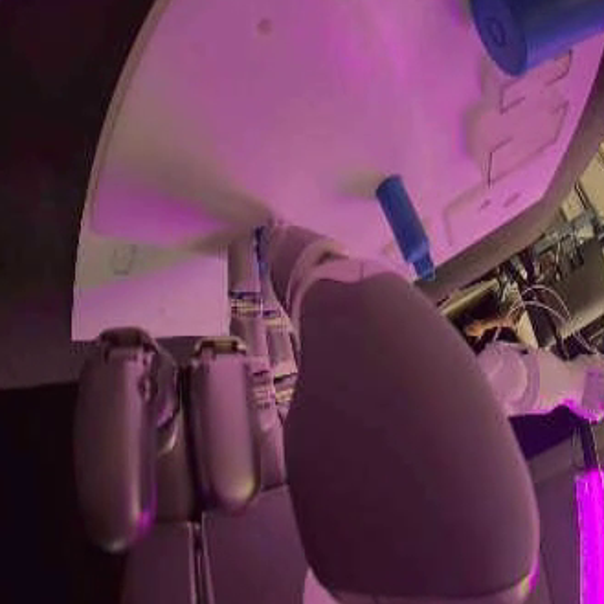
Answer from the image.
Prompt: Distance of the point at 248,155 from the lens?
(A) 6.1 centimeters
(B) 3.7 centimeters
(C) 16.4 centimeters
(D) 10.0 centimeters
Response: (D)

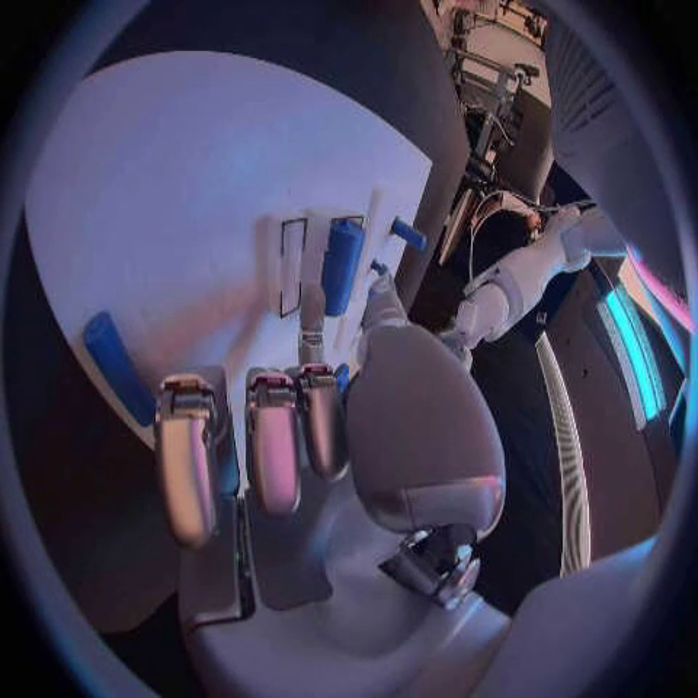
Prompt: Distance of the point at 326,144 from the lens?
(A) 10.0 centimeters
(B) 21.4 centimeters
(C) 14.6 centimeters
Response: (A)

